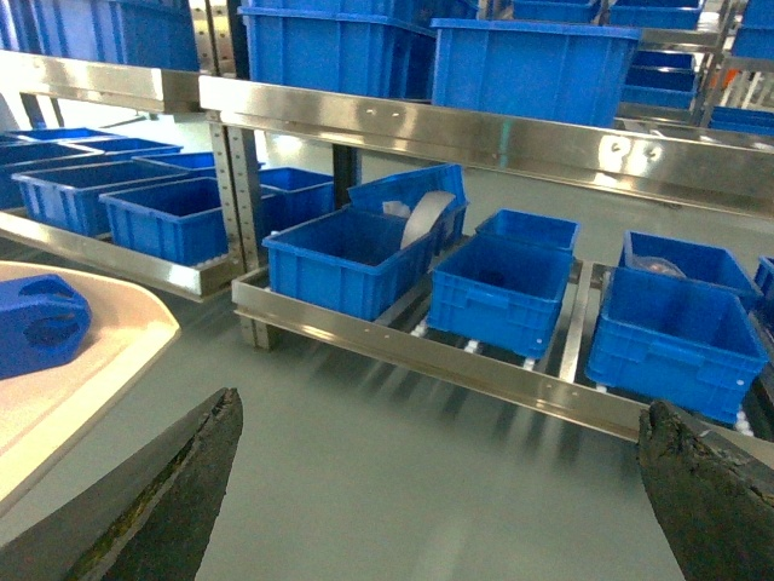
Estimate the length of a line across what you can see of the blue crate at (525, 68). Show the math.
Real span ≈ 32.6 cm
Endpoints: (437, 60), (623, 78)
Span in the image = √((623 − 437)² + (78 − 60)²) = 187 px
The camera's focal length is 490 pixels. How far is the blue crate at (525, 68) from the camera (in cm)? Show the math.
Distance = focal length × real span / span in the image = 490 × 32.6 / 187 = 85.4 cm
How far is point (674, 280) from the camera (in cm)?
134.4
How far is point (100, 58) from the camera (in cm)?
125.2
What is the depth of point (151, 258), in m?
1.50
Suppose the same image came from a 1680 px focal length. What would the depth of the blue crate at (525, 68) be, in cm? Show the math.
Distance = focal length × real span / span in the image = 1680 × 32.6 / 187 = 292.9 cm
